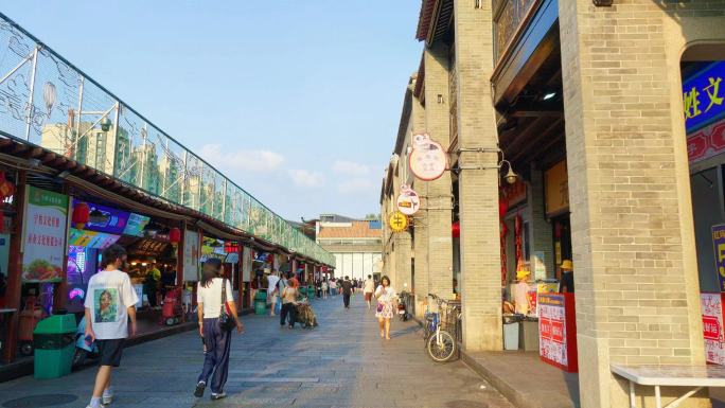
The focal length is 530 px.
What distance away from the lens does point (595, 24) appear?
5617mm

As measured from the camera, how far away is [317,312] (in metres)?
26.4

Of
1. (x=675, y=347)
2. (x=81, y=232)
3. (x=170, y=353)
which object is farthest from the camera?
(x=81, y=232)

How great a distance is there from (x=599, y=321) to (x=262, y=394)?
14.9 feet

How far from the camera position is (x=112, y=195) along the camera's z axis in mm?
10594

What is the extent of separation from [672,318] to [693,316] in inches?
8.4

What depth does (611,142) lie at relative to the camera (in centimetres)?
543

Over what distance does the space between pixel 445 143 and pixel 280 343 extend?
8992mm

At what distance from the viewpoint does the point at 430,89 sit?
60.8 ft

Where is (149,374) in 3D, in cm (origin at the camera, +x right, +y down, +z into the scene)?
(-352, 282, 883)

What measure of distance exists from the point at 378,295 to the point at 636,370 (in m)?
9.62

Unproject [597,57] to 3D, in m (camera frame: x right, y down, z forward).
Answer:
(2.45, -1.53, 5.57)

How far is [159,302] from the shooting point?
20188 millimetres

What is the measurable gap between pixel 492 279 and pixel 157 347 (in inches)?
303

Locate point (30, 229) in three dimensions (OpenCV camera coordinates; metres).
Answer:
(-5.46, 0.42, 8.77)

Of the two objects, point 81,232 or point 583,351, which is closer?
point 583,351

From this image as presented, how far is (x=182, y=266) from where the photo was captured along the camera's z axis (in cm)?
1609

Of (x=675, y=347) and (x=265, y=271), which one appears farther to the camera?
(x=265, y=271)

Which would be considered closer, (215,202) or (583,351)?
(583,351)

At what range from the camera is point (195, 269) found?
56.5 feet

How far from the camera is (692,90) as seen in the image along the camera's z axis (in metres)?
9.24

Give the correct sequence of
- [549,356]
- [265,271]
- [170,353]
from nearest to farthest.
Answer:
[549,356] < [170,353] < [265,271]

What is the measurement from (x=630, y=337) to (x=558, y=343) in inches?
136
